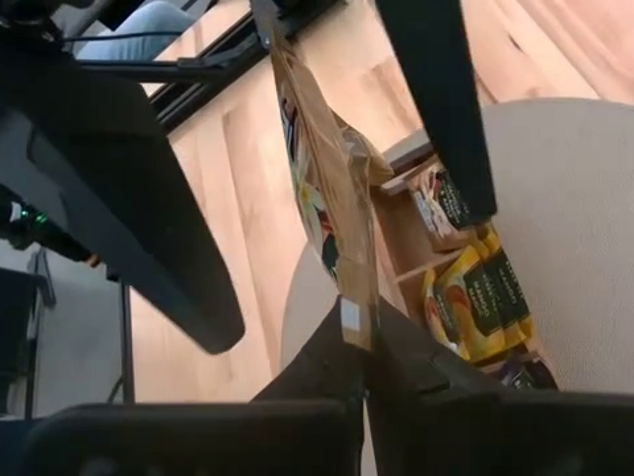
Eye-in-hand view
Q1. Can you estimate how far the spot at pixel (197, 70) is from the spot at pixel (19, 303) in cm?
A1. 219.4

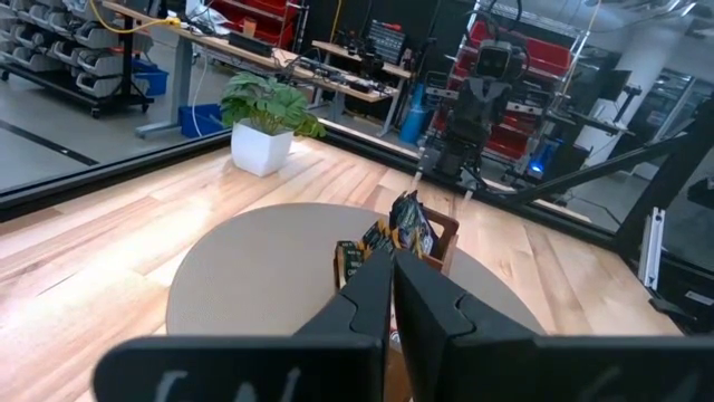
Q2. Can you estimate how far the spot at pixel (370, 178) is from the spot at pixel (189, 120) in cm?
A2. 249.2

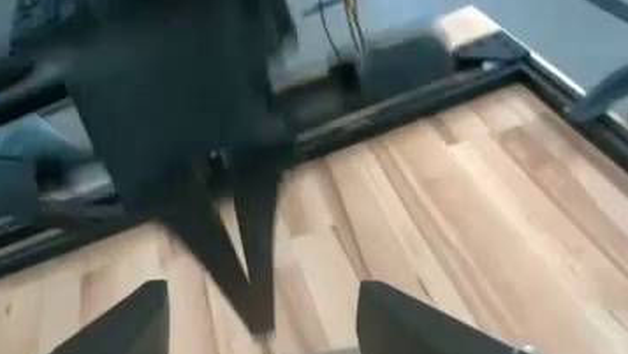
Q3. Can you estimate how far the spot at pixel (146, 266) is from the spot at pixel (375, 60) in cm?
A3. 44.9

